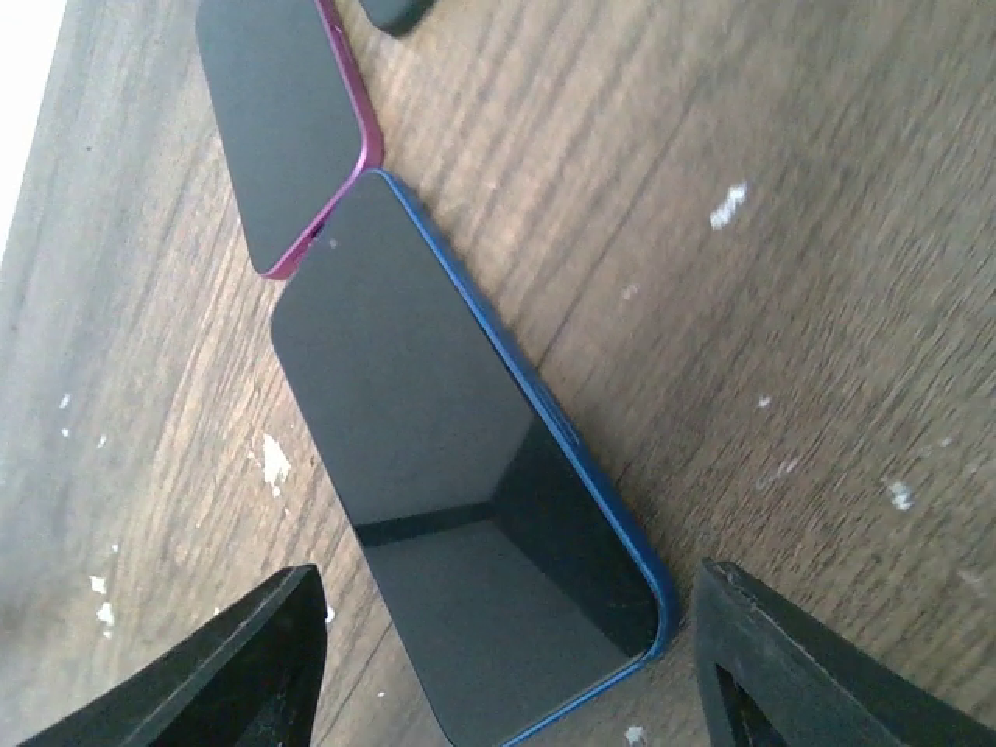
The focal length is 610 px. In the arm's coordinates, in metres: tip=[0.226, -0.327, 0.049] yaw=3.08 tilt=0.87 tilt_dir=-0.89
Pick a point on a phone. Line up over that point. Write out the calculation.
Phone: at (526, 592)
Where the gripper would land: (608, 575)
Gap right in the image ~ -0.020 m
Gap up in the image ~ -0.005 m
Image right, in the arm's axes = (cos(yaw), sin(yaw)) = (cos(3.08), sin(3.08)) = (-0.998, 0.062)
Image up, in the arm's axes = (-sin(yaw), cos(yaw)) = (-0.062, -0.998)
Move = gap right * image right + gap up * image up = -0.020 * (-0.998, 0.062) + (-0.005) * (-0.062, -0.998) = (0.020, 0.004) m
Goal = tip + move = (0.226, -0.327) + (0.020, 0.004) = (0.246, -0.323) m
Length of the move = sqrt(0.020**2 + 0.004**2) = 0.02040 m
Lined up before the move (within 0.02 m)? 0.02040 >= 0.02, so no
